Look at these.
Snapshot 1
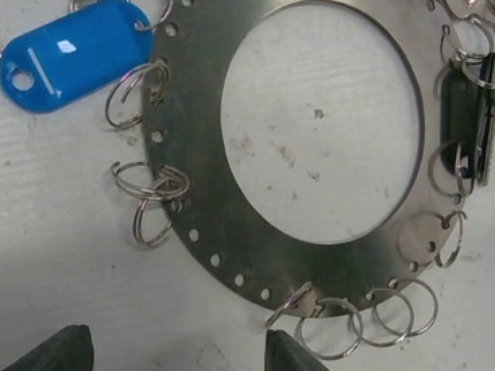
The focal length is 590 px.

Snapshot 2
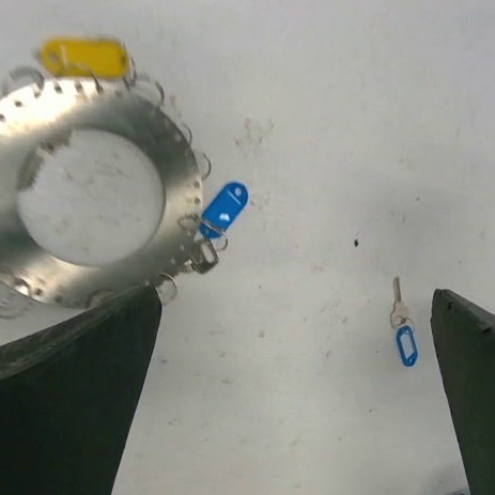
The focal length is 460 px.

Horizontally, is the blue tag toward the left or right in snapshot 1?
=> left
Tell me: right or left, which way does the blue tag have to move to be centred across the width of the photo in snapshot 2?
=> left
